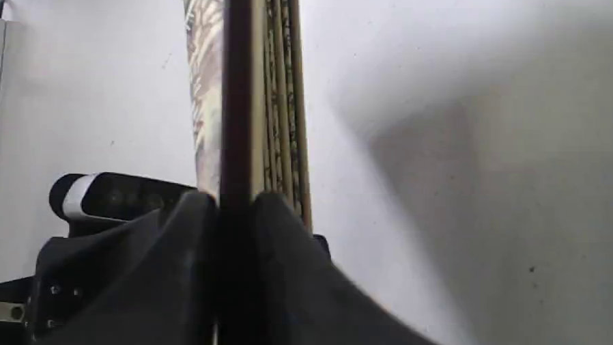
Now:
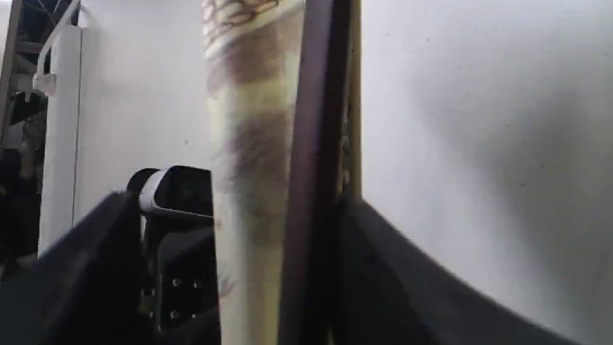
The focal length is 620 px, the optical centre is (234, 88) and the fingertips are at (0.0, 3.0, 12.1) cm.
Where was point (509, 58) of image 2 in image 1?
[426, 74]
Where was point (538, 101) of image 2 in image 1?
[449, 114]
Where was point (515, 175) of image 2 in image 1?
[425, 184]
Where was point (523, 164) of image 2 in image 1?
[433, 174]
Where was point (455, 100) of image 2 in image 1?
[375, 112]
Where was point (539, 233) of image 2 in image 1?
[445, 240]
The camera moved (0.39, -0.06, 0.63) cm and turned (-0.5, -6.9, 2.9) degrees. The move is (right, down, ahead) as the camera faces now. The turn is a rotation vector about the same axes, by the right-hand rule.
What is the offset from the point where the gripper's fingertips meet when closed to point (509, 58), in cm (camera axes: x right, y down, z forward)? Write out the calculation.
Same point in image 1: (426, 74)
Lens distortion: small
Corrected for the turn = (426, 74) rotated by (0.5, 6.9, -2.9) degrees = (510, 56)
Shift in y = 56 - 58 = -2 px, too small to triangulate
Estimated depth ≈ 27.5 cm
Right of the camera = (x - centre x) × depth / focal length = (509 - 234) × 27.5 / 620 = 12.2 cm
Down from the camera = (y - centre y) × depth / focal length = (58 - 88) × 27.5 / 620 = -1.3 cm
Offset = (right, down, depth) - fingertips = (12.2, -1.3, 27.5) - (0.0, 3.0, 12.1) = (12.2, -4.3, 15.4) cm
If I closed now, would that point be between the fingertips? no
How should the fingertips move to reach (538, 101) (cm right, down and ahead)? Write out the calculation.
Same point in image 1: (449, 114)
Lens distortion: small
Corrected for the turn = (449, 114) rotated by (0.5, 6.9, -2.9) degrees = (538, 96)
Shift in y = 96 - 101 = -5 px, too small to triangulate
Estimated depth ≈ 26.1 cm
Right of the camera = (x - centre x) × depth / focal length = (538 - 234) × 26.1 / 620 = 12.8 cm
Down from the camera = (y - centre y) × depth / focal length = (101 - 88) × 26.1 / 620 = 0.5 cm
Offset = (right, down, depth) - fingertips = (12.8, 0.5, 26.1) - (0.0, 3.0, 12.1) = (12.8, -2.5, 14.0) cm
If I closed now, would that point be between the fingertips? no
